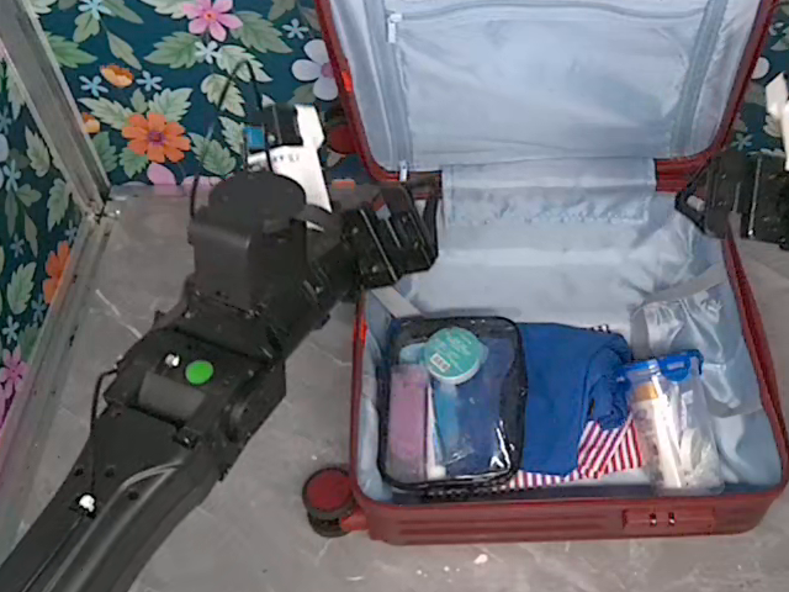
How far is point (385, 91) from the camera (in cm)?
95.1
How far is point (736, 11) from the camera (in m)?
0.85
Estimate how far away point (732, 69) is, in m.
0.93
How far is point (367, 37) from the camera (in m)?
0.88
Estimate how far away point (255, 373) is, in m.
0.53
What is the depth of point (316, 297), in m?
0.60
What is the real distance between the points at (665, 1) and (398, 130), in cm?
32.5
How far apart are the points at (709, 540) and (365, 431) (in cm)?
36.8
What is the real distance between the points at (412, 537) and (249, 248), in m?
0.47
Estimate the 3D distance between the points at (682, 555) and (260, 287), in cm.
57.0
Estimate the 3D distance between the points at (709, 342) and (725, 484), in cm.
17.0
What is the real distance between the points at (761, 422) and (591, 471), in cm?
17.6
